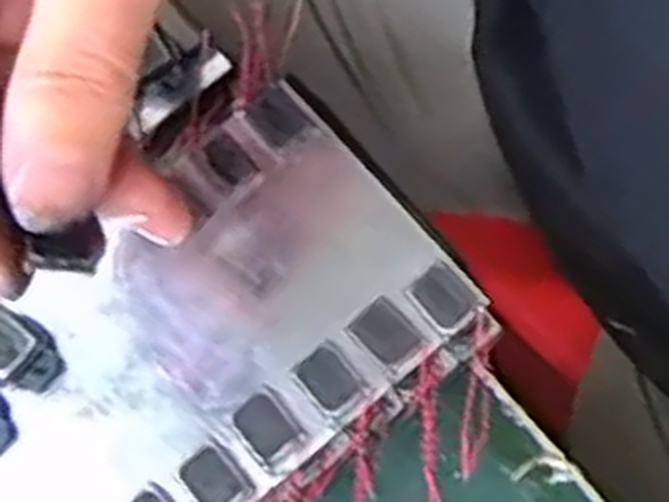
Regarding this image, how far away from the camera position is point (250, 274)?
11.46 inches

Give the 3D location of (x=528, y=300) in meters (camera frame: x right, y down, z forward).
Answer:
(0.091, 0.023, 0.549)

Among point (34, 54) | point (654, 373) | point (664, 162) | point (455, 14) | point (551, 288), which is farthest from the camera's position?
point (551, 288)

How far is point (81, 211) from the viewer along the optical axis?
0.756 ft

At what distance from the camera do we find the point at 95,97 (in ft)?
0.754

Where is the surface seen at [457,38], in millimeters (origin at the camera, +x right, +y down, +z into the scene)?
(52, -91, 500)

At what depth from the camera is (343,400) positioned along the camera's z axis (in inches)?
10.83

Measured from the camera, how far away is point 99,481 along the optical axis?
28.0 cm

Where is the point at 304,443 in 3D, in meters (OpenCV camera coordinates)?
(-0.007, 0.044, 0.274)

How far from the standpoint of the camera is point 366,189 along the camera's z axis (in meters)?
0.295

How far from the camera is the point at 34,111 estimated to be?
227 mm

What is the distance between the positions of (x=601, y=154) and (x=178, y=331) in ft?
0.375

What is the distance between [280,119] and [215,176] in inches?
0.86

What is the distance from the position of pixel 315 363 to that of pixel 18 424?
0.071 metres

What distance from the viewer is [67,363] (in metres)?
0.291

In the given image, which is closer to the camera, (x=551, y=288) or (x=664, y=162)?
(x=664, y=162)

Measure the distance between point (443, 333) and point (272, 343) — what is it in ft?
0.134

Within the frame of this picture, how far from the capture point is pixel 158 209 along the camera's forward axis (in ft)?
0.831

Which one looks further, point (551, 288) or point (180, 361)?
point (551, 288)

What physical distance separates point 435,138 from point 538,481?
25.1 cm

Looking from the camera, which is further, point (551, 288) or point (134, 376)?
point (551, 288)

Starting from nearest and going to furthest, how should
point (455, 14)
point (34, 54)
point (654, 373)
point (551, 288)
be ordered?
1. point (34, 54)
2. point (654, 373)
3. point (455, 14)
4. point (551, 288)
